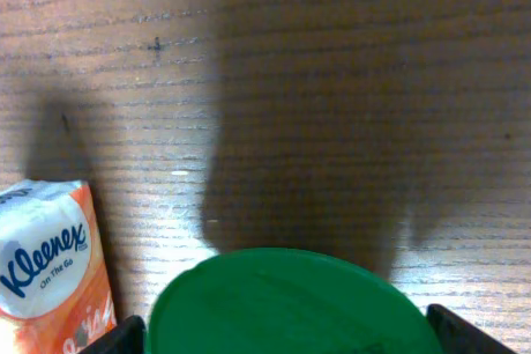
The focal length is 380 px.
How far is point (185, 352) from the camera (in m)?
0.070
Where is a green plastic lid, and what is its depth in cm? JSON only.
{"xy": [286, 336], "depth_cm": 7.3}
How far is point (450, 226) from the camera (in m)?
0.107
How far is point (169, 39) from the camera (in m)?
0.100
